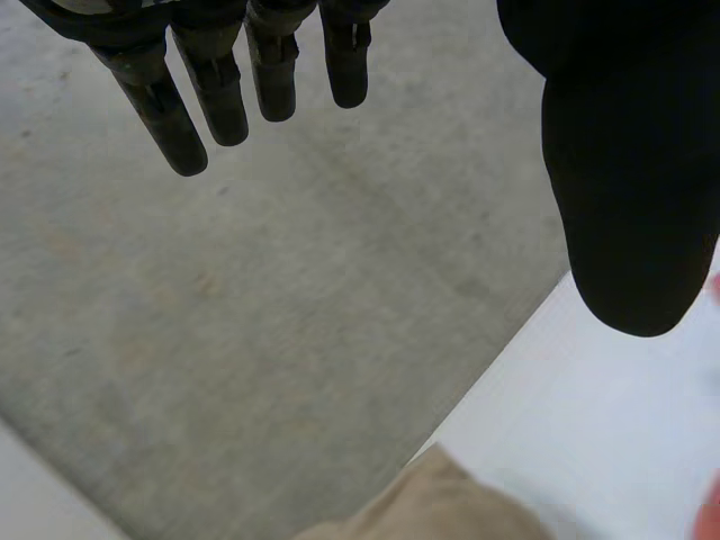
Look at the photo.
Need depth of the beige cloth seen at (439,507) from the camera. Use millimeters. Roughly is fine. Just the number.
344
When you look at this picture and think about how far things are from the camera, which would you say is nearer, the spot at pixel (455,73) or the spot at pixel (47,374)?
spot at pixel (47,374)
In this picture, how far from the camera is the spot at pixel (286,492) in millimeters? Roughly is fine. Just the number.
644
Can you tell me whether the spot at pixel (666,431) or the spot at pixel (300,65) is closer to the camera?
spot at pixel (666,431)
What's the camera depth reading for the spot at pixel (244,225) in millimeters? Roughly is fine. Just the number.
668
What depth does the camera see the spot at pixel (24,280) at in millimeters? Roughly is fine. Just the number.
617
